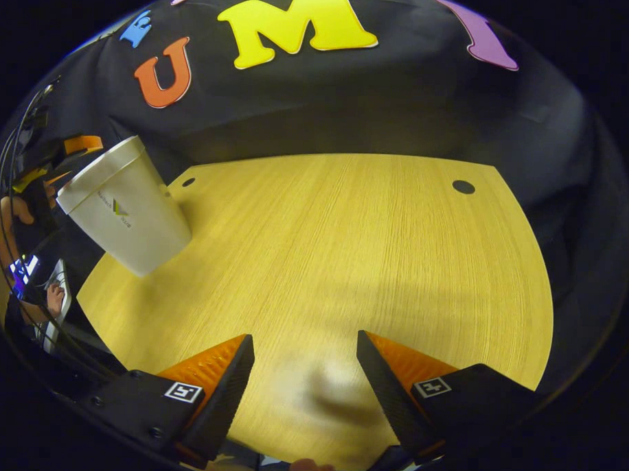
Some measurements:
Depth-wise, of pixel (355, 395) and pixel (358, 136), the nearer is pixel (355, 395).
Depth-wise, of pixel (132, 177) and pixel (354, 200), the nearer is pixel (132, 177).
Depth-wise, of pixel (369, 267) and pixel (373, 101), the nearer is pixel (369, 267).
